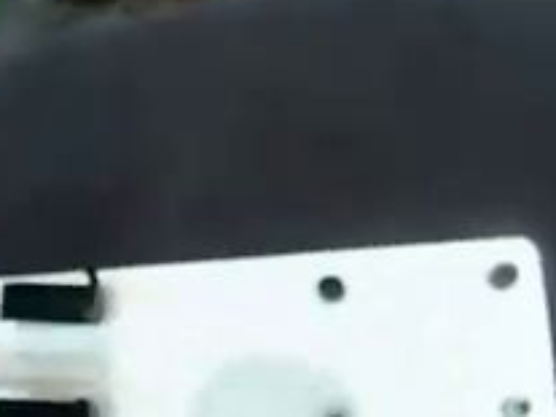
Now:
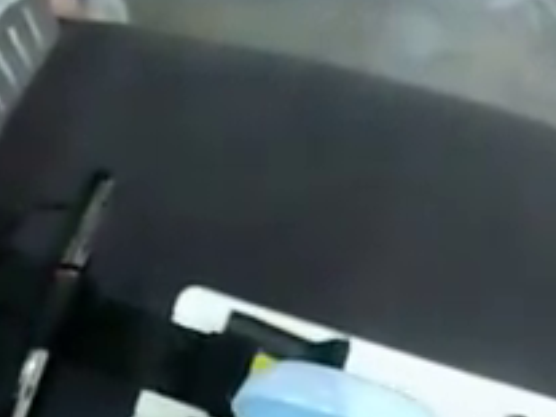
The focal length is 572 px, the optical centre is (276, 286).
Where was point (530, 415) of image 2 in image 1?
[345, 273]
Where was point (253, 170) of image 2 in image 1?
[22, 154]
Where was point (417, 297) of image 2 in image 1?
[191, 201]
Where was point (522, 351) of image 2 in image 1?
[323, 209]
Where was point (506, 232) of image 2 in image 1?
[271, 99]
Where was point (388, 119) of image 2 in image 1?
[130, 52]
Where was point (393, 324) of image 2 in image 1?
[174, 237]
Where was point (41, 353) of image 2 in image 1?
out of view
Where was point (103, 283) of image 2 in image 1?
out of view
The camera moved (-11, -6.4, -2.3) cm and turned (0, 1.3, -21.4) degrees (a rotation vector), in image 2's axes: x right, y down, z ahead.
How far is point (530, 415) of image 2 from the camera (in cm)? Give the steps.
Same point in image 1: (345, 273)
Lens distortion: too large to triangulate
Depth ≈ 28.2 cm
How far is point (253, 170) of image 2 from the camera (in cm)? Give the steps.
Same point in image 1: (22, 154)
Lens distortion: too large to triangulate
Depth ≈ 34.2 cm
